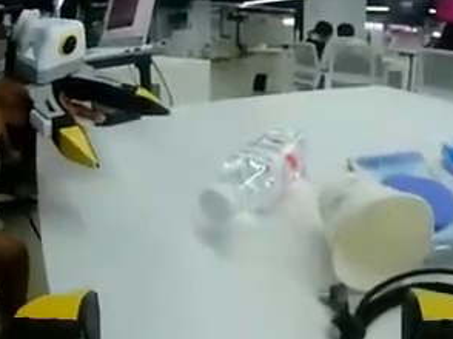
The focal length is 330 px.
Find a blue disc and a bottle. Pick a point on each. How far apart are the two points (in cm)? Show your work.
Blue disc: at (446, 205), depth ≈ 27.4 cm
Bottle: at (256, 176), depth ≈ 28.7 cm
Gap in the image plane ≈ 18.9 cm
Depth gap = 28.7 - 27.4 = 1.3 cm
Straight-line distance = √(gap in the image plane² + depth gap²) = √(18.9² + 1.3²) = 18.9 cm
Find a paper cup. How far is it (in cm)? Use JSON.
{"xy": [376, 225], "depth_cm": 18.5}
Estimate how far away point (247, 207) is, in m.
0.277
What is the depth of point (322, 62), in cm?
344.3
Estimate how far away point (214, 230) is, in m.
0.276
